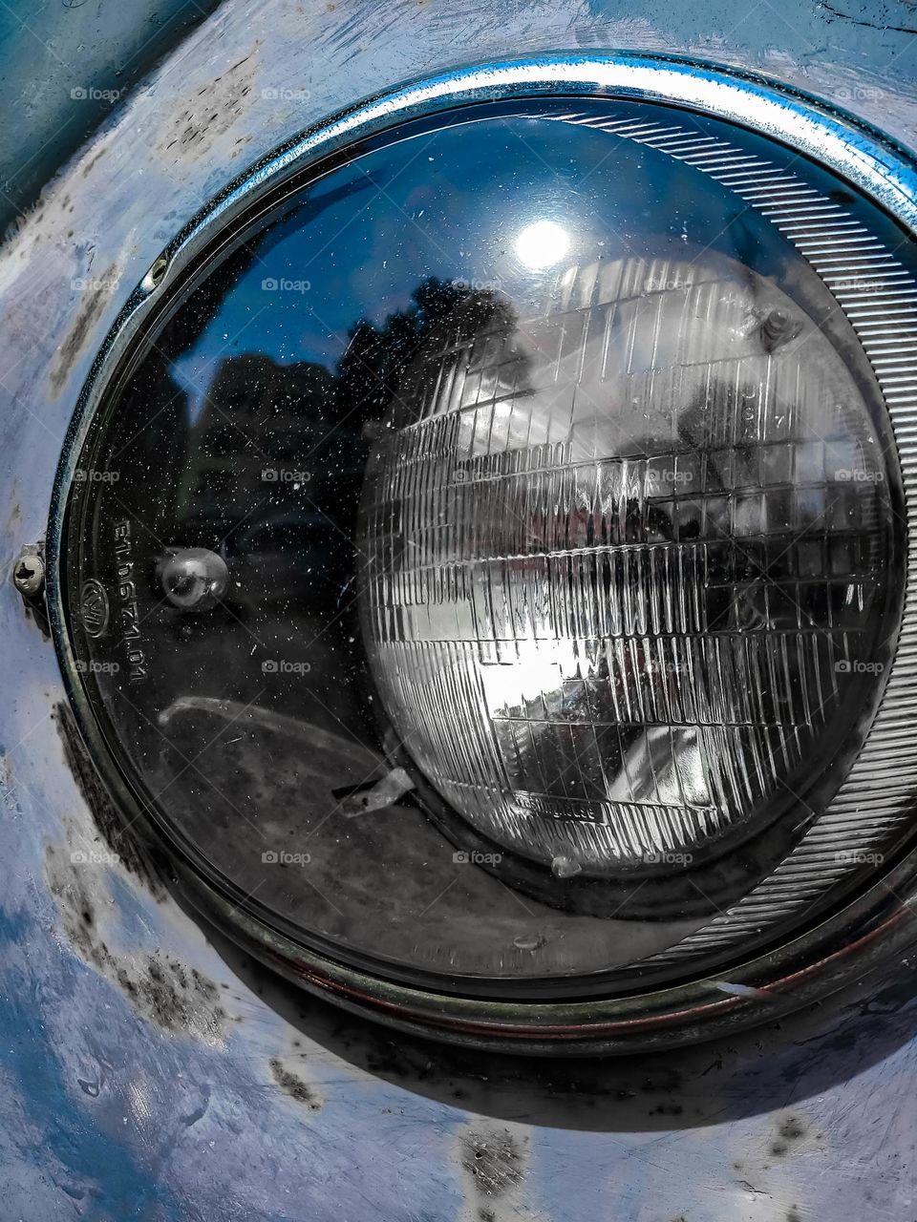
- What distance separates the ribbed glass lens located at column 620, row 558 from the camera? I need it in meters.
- Looking through the camera, the ribbed glass lens located at column 620, row 558 is about 0.338m away.
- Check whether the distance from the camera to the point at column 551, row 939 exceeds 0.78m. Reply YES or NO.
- NO
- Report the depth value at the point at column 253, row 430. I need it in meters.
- The z-distance from the camera to the point at column 253, row 430 is 0.384m.
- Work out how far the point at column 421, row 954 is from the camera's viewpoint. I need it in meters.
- The camera sees the point at column 421, row 954 at a depth of 0.379m.
